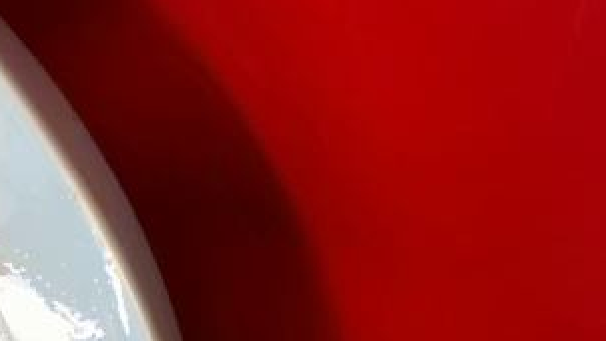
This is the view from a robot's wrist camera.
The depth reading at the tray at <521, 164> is 0.081 m.
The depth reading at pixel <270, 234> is 0.088 m.
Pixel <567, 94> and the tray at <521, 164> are 0.009 m apart.
